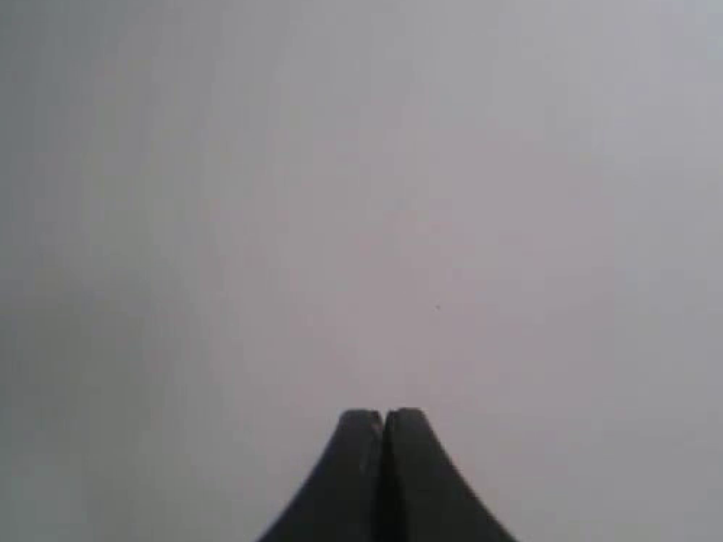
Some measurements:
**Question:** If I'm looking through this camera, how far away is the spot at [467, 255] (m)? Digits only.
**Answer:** 0.352

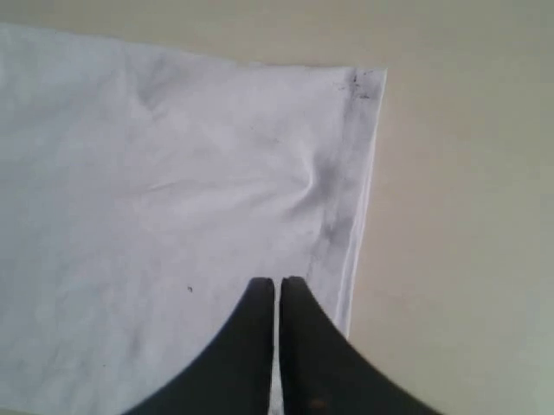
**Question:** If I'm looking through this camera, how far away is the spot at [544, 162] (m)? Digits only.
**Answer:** 0.280

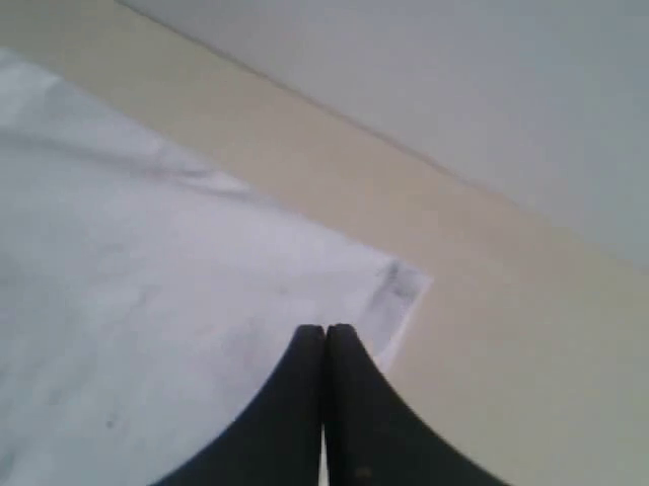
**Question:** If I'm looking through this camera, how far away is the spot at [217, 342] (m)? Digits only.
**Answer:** 0.256

